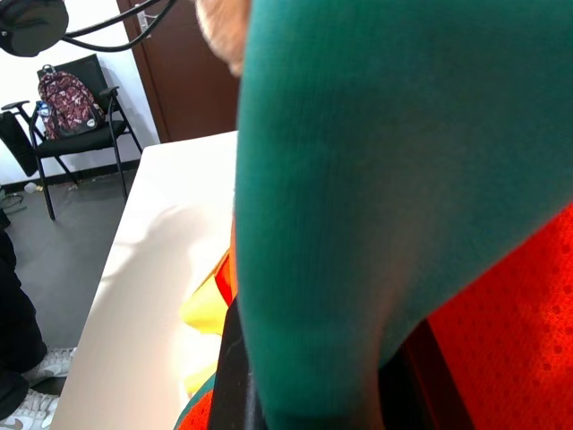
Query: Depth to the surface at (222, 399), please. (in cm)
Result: 6 cm
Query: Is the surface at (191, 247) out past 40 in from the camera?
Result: no
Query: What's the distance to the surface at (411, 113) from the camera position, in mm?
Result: 53 mm
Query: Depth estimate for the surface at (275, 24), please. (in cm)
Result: 5 cm
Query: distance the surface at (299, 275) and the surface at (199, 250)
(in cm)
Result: 39 cm
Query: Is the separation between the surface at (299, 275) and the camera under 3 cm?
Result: no
